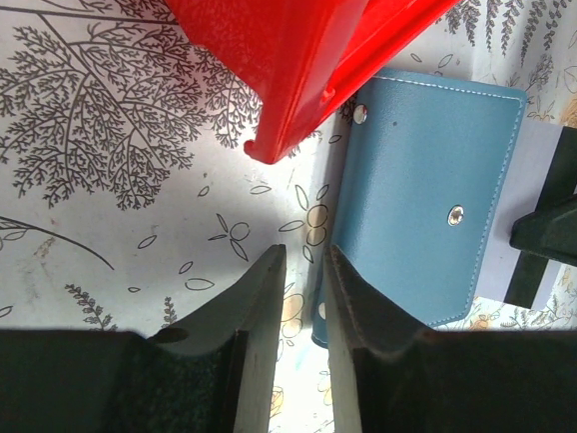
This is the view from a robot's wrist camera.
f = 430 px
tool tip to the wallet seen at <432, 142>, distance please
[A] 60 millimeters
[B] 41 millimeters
[A] 60 millimeters
